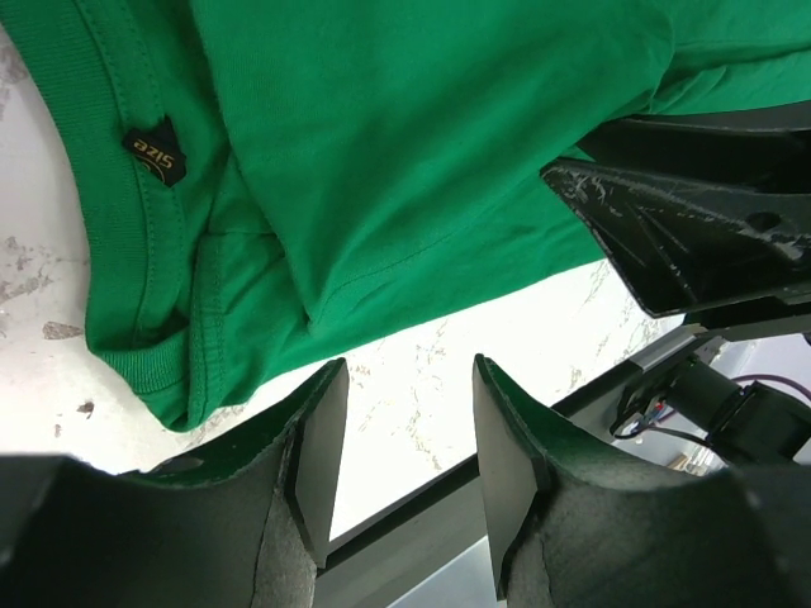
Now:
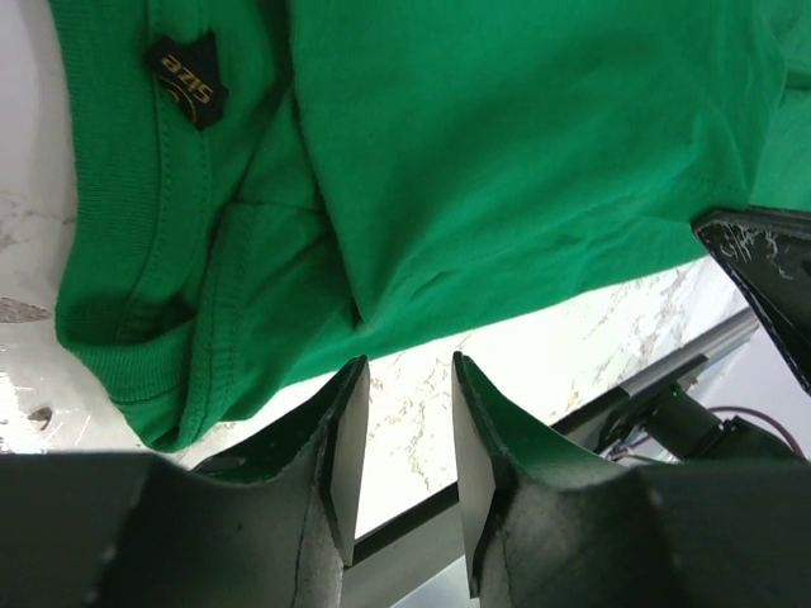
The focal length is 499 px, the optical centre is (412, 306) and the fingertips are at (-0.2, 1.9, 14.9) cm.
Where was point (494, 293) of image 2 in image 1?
[457, 282]
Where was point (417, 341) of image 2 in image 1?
[390, 330]
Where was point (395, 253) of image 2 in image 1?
[329, 260]
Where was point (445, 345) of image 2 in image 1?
[422, 332]
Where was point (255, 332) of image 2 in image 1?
[237, 333]
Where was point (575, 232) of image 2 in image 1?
[528, 221]
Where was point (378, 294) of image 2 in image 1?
[318, 295]
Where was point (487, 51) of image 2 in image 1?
[392, 89]
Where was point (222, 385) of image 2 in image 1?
[216, 375]
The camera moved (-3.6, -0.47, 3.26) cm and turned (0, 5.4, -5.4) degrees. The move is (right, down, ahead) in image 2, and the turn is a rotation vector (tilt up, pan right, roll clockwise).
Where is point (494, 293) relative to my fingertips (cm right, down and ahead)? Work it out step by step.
Match in image 1: (457, 282)
Lens distortion: small
Without the rotation = (457, 282) rotated by (0, -5.4, 5.4) degrees = (412, 284)
Parallax in x = 412 - 494 = -82 px
Pixels from centre = 412 - 412 = 0 px
Depth = (focal length * move right - pixels from centre * move ahead) / parallax = (499 * (-3.6) - 0 * 3.26) / (-82) = (-1796.4 - 0) / (-82) = -1796.4 / (-82) = 21.9 cm
Right of the camera = (x - centre x) * depth / focal length = (494 - 412) * 21.9 / 499 = 3.6 cm
Down from the camera = (y - centre y) * depth / focal length = (293 - 306) * 21.9 / 499 = -0.6 cm
Offset = (right, down, depth) - fingertips = (3.6, -0.6, 21.9) - (-0.2, 1.9, 14.9) = (3.8, -2.5, 7.0) cm
Between the fingers? no
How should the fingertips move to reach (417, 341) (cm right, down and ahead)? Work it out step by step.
Match in image 1: (390, 330)
Lens distortion: small
Without the rotation = (390, 330) rotated by (0, -5.4, 5.4) degrees = (340, 326)
Parallax in x = 340 - 417 = -77 px
Pixels from centre = 340 - 412 = -72 px
Depth = (focal length * move right - pixels from centre * move ahead) / parallax = (499 * (-3.6) - (-72) * 3.26) / (-77) = (-1796.4 - (-234.72)) / (-77) = -1561.68 / (-77) = 20.3 cm
Right of the camera = (x - centre x) * depth / focal length = (417 - 412) * 20.3 / 499 = 0.2 cm
Down from the camera = (y - centre y) * depth / focal length = (341 - 306) * 20.3 / 499 = 1.4 cm
Offset = (right, down, depth) - fingertips = (0.2, 1.4, 20.3) - (-0.2, 1.9, 14.9) = (0.4, -0.5, 5.4) cm
Between the fingers? no
